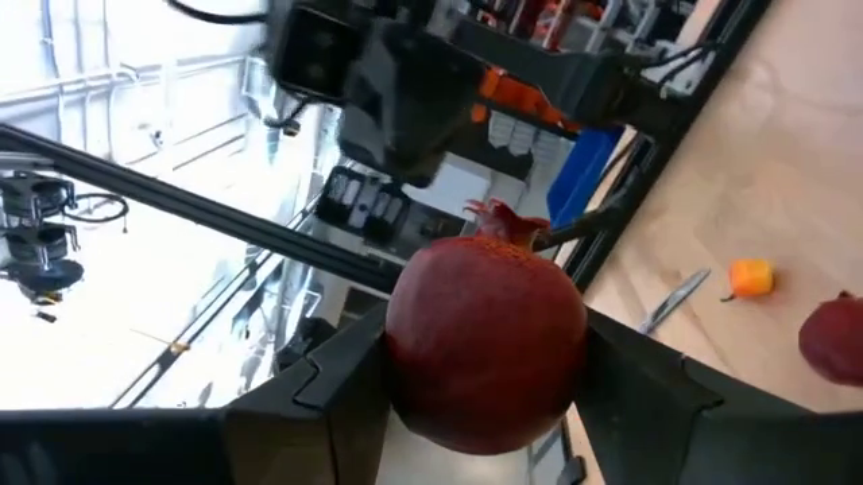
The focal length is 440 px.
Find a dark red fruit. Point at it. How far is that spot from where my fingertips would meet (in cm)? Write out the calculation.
Where the fingertips would meet: pixel (475, 319), depth ~ 10.9 cm
Dark red fruit: pixel (487, 336), depth ~ 7.8 cm
Ahead = object depth - fingertip depth = 7.8 - 10.9 = -3.1 cm
Right of the fingertips ~ -0.1 cm
Down from the fingertips ~ -0.2 cm
Total distance = sqrt(ahead**2 + right**2 + down**2) = sqrt((-3.1)**2 + (-0.1)**2 + (-0.2)**2) = 3.1 cm
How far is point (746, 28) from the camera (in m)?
0.462
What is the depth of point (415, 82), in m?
0.203
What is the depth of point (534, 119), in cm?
245.3
